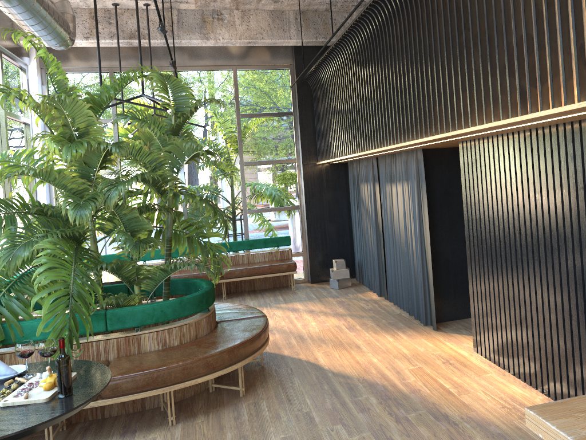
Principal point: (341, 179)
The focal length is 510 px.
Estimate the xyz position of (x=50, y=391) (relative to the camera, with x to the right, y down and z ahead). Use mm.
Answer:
(-1515, 1101, 2644)

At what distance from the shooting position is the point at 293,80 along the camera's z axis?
882 centimetres

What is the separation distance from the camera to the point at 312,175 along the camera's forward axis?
870 centimetres

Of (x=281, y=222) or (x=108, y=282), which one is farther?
(x=281, y=222)

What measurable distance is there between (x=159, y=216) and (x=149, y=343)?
1.47 metres

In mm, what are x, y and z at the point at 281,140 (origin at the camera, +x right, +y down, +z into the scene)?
(-1035, -670, 8812)

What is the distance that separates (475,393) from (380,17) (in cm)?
360

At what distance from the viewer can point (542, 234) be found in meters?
3.76

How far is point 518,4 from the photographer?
3.07 m

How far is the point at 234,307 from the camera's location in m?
5.39

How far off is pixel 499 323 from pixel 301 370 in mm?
1848

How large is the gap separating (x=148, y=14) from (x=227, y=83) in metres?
1.73

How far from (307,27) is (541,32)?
5.67m

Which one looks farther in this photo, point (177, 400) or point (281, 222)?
point (281, 222)

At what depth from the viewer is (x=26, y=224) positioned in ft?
13.7

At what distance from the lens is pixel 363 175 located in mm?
7742

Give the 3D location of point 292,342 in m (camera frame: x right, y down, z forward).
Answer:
(-0.54, 1.79, 5.57)

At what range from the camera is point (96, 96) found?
17.1ft

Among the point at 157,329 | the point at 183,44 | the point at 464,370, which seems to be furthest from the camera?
the point at 183,44

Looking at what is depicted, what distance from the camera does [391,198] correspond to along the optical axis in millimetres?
6740

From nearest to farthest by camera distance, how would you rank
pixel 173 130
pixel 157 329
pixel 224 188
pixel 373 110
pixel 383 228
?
1. pixel 157 329
2. pixel 173 130
3. pixel 373 110
4. pixel 383 228
5. pixel 224 188

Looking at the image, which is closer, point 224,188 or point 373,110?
point 373,110

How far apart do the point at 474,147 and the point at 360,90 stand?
2.00 m
